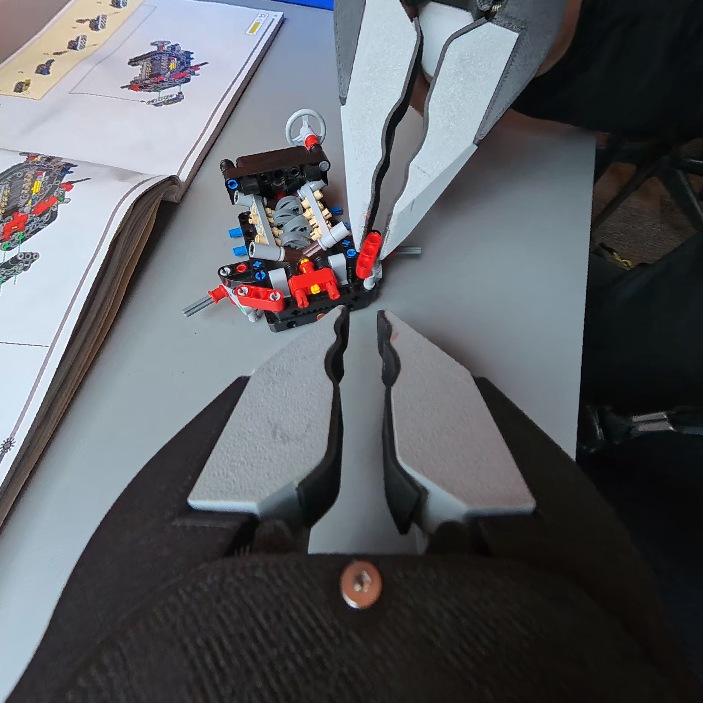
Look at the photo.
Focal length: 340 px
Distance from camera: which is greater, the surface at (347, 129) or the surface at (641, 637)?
The surface at (347, 129).
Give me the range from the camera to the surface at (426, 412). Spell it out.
Three inches.
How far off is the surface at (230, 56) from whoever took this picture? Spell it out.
Twelve inches.
